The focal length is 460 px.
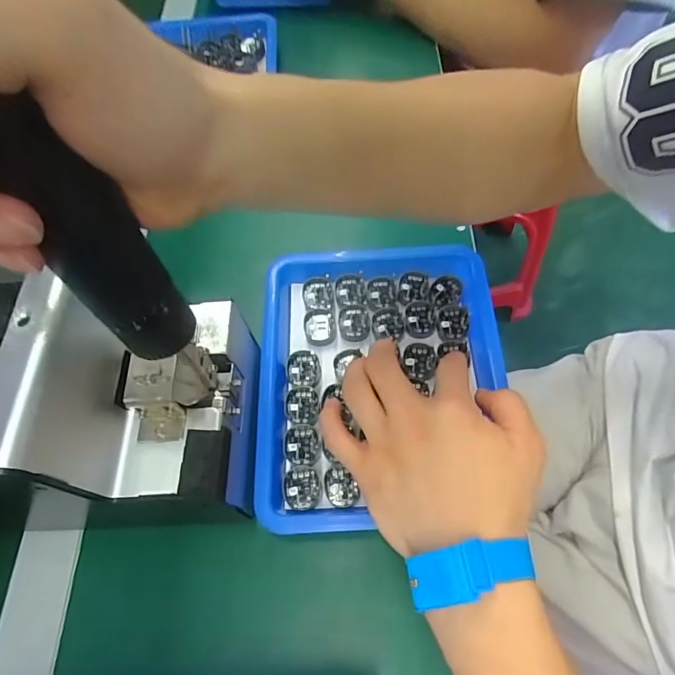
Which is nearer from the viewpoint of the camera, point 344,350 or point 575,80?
point 575,80

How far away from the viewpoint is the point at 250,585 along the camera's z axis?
0.29 m

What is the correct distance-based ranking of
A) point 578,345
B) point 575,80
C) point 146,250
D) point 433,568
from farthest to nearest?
point 578,345, point 575,80, point 433,568, point 146,250

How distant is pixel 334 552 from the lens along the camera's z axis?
29.4 centimetres

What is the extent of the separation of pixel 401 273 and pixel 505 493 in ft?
0.66

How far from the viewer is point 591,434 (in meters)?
0.39

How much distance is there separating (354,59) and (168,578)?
63.0 centimetres

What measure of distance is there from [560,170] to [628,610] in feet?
1.12

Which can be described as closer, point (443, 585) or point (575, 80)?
point (443, 585)

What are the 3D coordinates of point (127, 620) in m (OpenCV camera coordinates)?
(-0.125, 0.170, 0.271)

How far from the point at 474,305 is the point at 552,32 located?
1.182ft

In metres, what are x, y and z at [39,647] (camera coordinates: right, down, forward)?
(-0.192, 0.201, 0.295)

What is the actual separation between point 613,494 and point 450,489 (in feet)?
0.68

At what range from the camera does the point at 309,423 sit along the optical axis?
32.1cm

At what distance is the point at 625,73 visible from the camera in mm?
244

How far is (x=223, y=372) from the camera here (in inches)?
11.04

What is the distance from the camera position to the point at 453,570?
0.694ft

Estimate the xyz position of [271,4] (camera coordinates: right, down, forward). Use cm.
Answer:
(-7.9, -41.1, 61.0)

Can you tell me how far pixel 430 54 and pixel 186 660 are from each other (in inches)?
26.47

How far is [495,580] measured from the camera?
0.684ft

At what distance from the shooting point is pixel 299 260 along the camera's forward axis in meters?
0.38

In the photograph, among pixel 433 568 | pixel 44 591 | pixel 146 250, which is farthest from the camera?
pixel 44 591

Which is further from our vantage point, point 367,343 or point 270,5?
point 270,5
